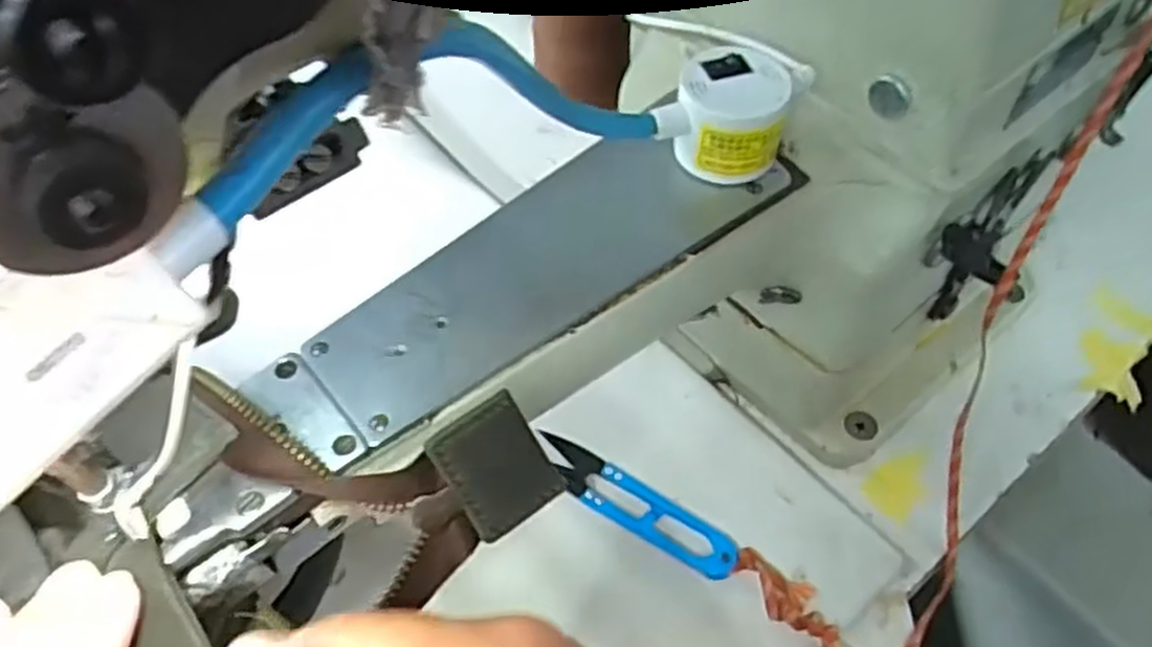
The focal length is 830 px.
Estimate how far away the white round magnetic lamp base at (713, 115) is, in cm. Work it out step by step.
Edge pixels: (649, 112), (789, 111)
Physical span: about 4.8 cm
Span in the image = sqrt((789 - 649)^2 + (112 - 111)^2) = 140 px
Distance = focal length * physical span / span in the image = 830 * 4.8 / 140 = 28.5 cm
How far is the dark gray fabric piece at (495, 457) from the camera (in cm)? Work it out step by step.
Edge pixels: (463, 415), (529, 518)
Physical span: about 3.3 cm
Span in the image = sqrt((529 - 463)^2 + (518 - 415)^2) = 122 px
Distance = focal length * physical span / span in the image = 830 * 3.3 / 122 = 22.5 cm
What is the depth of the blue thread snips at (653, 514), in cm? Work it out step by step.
Edge pixels: (539, 433), (739, 552)
Physical span: about 10.0 cm
Span in the image = sqrt((739 - 539)^2 + (552 - 433)^2) = 233 px
Distance = focal length * physical span / span in the image = 830 * 10.0 / 233 = 35.6 cm
